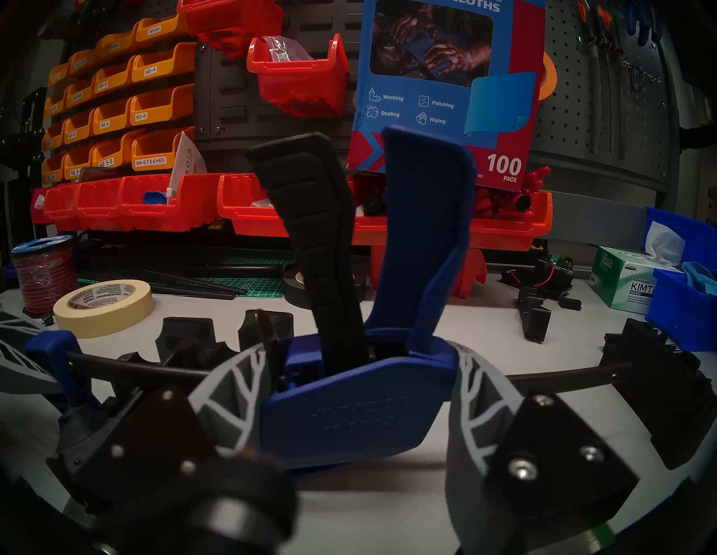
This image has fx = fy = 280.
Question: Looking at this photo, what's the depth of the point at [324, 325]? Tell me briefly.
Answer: 4.2 inches from the camera.

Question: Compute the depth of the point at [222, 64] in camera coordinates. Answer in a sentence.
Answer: It's 16.2 inches away.

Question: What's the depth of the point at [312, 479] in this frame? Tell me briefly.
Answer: Close to 5.2 inches.

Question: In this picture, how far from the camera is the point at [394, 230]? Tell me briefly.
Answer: Estimated at 4.0 inches.

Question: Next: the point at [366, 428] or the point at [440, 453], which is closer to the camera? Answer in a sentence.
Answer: The point at [366, 428] is closer.

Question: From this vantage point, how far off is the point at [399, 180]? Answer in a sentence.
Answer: I'd say 3.7 inches.

